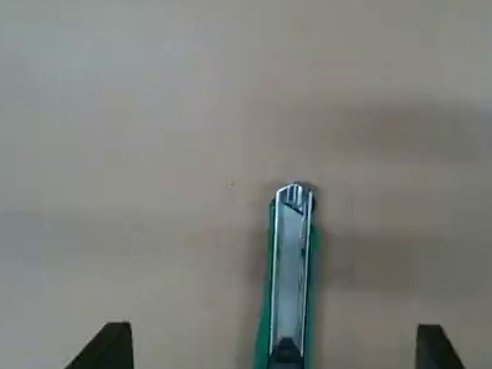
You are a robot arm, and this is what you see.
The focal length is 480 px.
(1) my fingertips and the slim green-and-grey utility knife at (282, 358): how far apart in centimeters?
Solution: About 14.4 centimeters.
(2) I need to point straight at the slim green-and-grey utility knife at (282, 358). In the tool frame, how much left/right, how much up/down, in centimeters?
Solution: Left by 0.6 centimeters, down by 7.5 centimeters.
